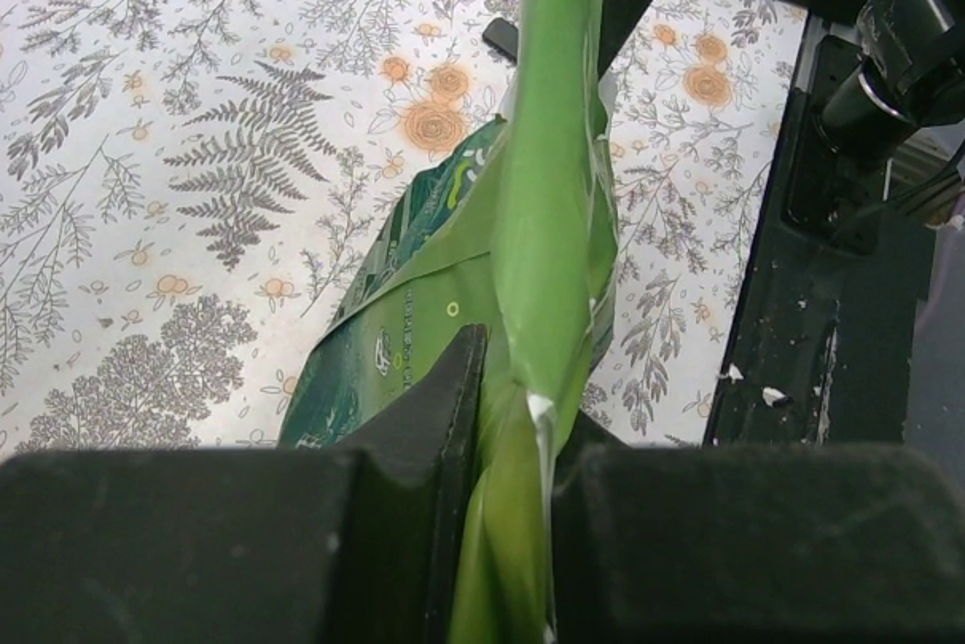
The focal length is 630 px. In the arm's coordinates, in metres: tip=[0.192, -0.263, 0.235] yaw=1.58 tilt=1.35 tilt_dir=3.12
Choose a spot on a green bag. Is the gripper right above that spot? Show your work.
Green bag: at (465, 262)
Going straight down, the gripper lands at: (491, 342)
Gap right in the picture ≈ -0.007 m
Gap up in the picture ≈ 0.022 m
Picture right, in the arm's axes = (cos(yaw), sin(yaw)) = (cos(1.58), sin(1.58)) = (-0.009, 1.000)
Picture up, in the arm's axes = (-sin(yaw), cos(yaw)) = (-1.000, -0.009)
Move = gap right · picture right + gap up · picture up = -0.007 · (-0.009, 1.000) + 0.022 · (-1.000, -0.009) = (-0.022, -0.007) m
Goal = tip + move = (0.192, -0.263) + (-0.022, -0.007) = (0.170, -0.270) m
Distance to move = √((-0.022)² + (-0.007)²) = 0.023 m
Lined up (within 0.02 m)? 0.023 ≥ 0.02, so no
